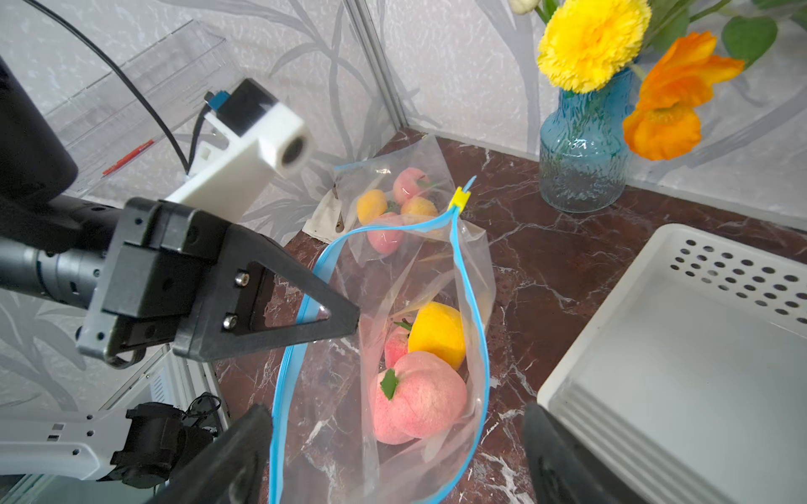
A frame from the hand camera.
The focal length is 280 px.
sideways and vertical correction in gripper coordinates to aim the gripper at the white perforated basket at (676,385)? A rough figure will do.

Right: 31cm and down: 17cm.

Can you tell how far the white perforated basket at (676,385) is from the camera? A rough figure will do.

31cm.

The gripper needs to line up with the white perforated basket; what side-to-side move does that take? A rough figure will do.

Right: 31cm.

